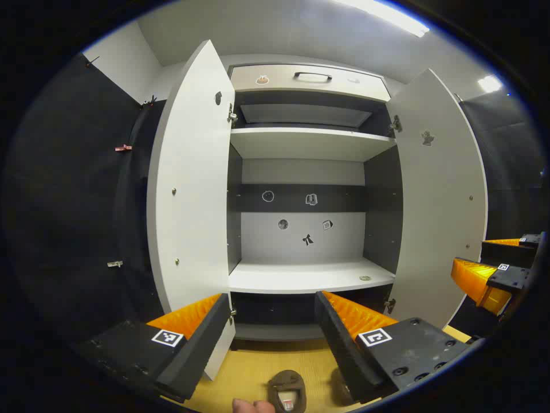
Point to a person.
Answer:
[252,406]

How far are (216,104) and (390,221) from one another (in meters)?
0.583

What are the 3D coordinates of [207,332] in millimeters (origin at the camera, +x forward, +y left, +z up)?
(84, 43, -91)

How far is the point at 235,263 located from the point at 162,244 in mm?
413

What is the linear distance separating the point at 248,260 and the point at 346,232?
0.400 metres

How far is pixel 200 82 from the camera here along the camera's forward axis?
0.218 meters

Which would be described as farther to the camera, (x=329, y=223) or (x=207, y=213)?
(x=329, y=223)

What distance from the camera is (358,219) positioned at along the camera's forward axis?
68.1 cm

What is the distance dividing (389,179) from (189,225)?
554mm

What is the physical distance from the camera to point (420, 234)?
0.320m

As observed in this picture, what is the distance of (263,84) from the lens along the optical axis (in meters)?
0.425

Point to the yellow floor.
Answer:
[250, 367]

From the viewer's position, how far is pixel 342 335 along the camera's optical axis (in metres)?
0.073

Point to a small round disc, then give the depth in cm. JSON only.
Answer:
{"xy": [364, 278], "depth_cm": 42.9}

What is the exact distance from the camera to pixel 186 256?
0.734 ft

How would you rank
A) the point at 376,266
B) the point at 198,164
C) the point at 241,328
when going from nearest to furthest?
the point at 198,164
the point at 241,328
the point at 376,266

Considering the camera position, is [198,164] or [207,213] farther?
[207,213]

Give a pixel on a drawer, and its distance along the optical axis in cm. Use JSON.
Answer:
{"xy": [311, 77], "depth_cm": 42.4}

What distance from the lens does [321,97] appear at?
0.459 meters

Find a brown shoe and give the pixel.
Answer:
[287,391]

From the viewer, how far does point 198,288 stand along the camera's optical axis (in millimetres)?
246

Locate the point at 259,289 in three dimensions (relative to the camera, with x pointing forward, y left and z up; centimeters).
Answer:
(40.6, 3.6, -23.0)
